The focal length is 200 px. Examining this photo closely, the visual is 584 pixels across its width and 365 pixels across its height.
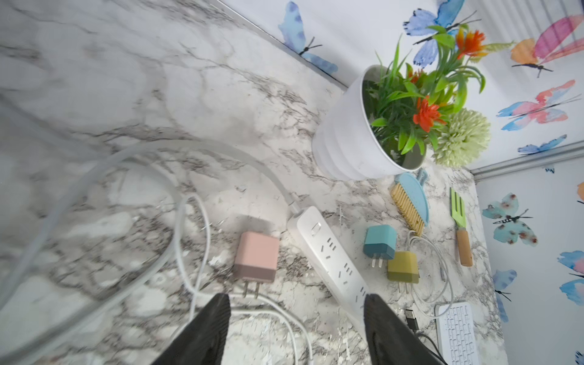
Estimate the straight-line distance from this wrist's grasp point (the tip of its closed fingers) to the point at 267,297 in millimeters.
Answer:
163

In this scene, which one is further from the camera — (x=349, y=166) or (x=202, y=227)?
(x=349, y=166)

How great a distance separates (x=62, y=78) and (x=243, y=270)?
233 millimetres

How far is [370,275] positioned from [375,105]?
24.3 cm

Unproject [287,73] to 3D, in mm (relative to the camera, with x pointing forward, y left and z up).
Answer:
(333, 12, 171)

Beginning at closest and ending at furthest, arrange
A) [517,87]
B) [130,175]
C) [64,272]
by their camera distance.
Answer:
[64,272]
[130,175]
[517,87]

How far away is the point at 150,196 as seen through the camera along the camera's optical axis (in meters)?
0.199

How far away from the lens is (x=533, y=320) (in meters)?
0.561

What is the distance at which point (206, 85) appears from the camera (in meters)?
0.255

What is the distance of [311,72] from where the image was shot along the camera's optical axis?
14.39 inches

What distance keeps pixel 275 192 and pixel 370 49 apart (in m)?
0.294

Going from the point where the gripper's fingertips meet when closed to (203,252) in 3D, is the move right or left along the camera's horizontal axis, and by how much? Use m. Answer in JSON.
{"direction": "left", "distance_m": 0.095}

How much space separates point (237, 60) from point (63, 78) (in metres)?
0.180

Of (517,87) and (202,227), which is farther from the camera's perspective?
(517,87)

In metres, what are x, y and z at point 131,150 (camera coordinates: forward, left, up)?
(0.199, 0.159, 0.032)

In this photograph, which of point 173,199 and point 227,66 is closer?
point 173,199

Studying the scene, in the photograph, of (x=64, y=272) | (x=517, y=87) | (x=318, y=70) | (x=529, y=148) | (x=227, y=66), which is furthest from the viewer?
(x=529, y=148)

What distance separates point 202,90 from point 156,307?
0.222m

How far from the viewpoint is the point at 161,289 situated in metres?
0.188

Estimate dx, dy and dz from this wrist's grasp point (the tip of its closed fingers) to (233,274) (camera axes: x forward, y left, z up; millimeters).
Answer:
(123, 65, -38)

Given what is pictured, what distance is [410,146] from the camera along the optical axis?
202 millimetres

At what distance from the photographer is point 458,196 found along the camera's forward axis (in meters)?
0.571

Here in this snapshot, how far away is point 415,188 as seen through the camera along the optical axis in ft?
1.481

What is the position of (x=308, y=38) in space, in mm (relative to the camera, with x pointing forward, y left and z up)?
(347, -23, 234)

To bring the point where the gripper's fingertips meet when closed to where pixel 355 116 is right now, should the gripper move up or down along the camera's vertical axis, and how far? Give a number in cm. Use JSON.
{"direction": "up", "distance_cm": 12.1}

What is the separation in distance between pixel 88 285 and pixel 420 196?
53.5cm

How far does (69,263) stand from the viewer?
0.161 meters
